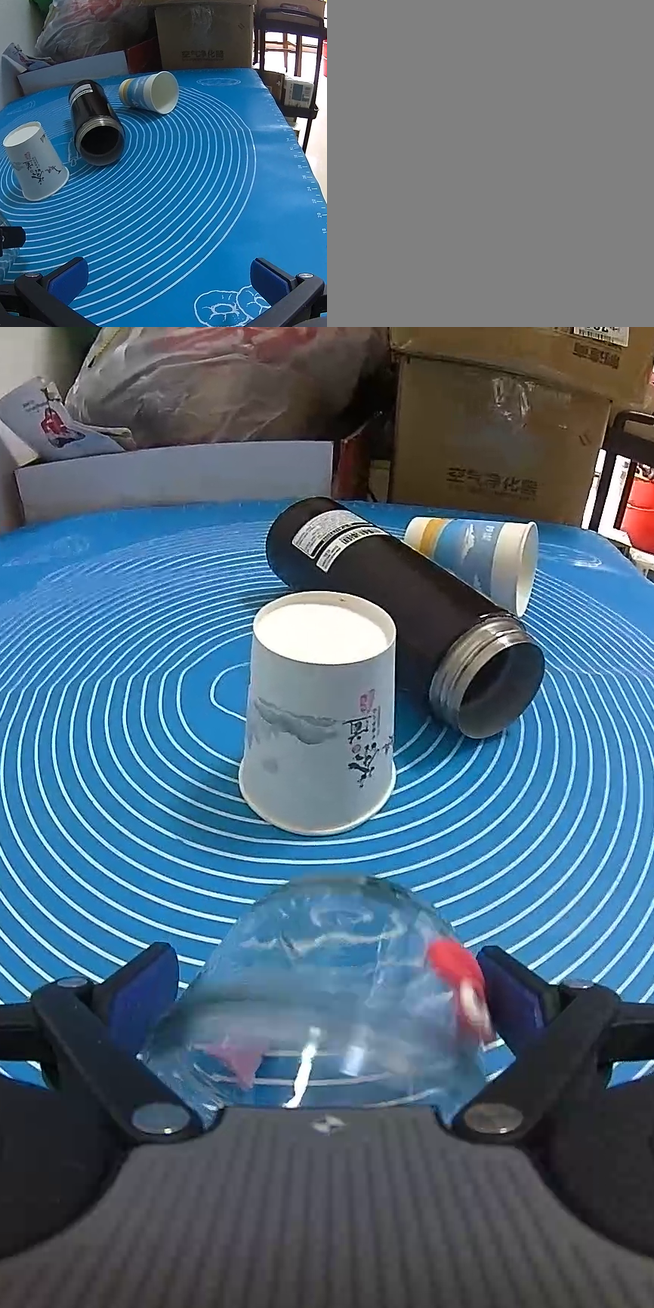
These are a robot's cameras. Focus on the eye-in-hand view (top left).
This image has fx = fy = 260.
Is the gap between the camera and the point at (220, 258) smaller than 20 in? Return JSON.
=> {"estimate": true}
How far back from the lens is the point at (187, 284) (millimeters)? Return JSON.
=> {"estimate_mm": 187}
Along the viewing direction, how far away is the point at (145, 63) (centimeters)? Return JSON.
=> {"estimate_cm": 68.4}
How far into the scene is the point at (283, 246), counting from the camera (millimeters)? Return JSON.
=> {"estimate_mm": 201}
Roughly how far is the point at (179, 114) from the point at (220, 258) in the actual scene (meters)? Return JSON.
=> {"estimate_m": 0.268}
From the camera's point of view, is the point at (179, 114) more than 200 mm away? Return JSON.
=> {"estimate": true}
